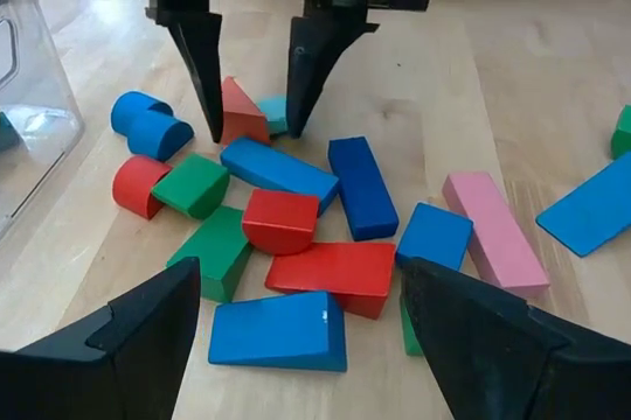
> If we keep only the pixel columns to the right of the red block located at (x=345, y=268)'s center, is the long pink block located at (x=506, y=260)'s center kept?
A: no
B: yes
B: yes
> Which would survive longer if the image were gradually cropped from the left: the dark blue long block located at (x=279, y=331) or the long pink block located at (x=506, y=260)?
A: the dark blue long block
B: the long pink block
B: the long pink block
> If the robot pushed the red block located at (x=345, y=268) sideways toward the green block located at (x=192, y=188), would it push to the left or right, as seen by the camera?
A: right
B: left
B: left
